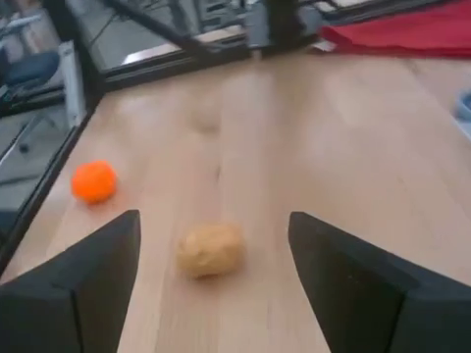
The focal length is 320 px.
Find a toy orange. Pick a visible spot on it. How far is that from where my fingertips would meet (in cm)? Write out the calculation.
Where the fingertips would meet: at (221, 230), depth ≈ 10.9 cm
Toy orange: at (93, 181), depth ≈ 36.2 cm
Ahead = object depth − fingertip depth = 36.2 − 10.9 = 25.3 cm
Right of the fingertips ≈ -12.0 cm
Down from the fingertips ≈ -1.2 cm
Total distance = √(ahead² + right² + down²) = √(25.3² + (-12.0)² + (-1.2)²) = 28.0 cm
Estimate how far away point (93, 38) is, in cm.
58.8
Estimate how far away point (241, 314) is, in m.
0.231
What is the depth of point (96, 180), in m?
0.362
